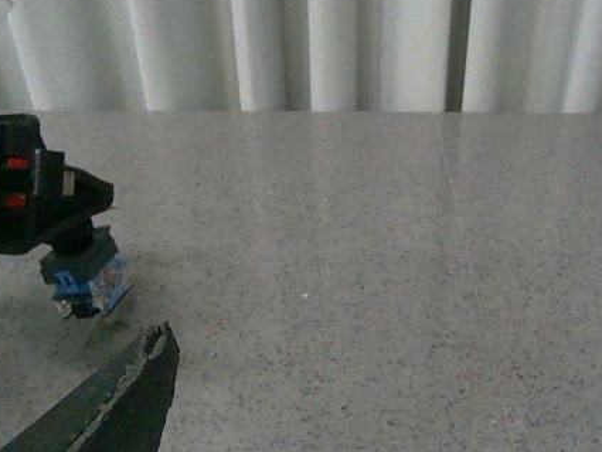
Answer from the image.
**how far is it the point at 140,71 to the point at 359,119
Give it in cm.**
27

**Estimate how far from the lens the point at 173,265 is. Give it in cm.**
41

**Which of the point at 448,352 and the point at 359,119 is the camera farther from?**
point at 359,119

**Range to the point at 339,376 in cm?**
31

